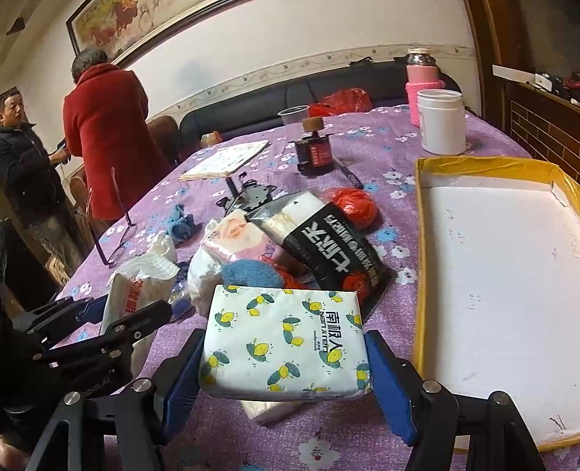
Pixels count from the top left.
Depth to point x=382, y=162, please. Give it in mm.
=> 403mm
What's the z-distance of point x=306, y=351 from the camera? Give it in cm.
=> 9.9cm
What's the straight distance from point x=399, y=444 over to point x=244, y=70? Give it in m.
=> 1.971m
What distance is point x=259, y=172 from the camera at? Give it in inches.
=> 18.2in
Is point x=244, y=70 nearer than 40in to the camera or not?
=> Nope
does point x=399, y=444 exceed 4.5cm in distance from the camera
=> Yep
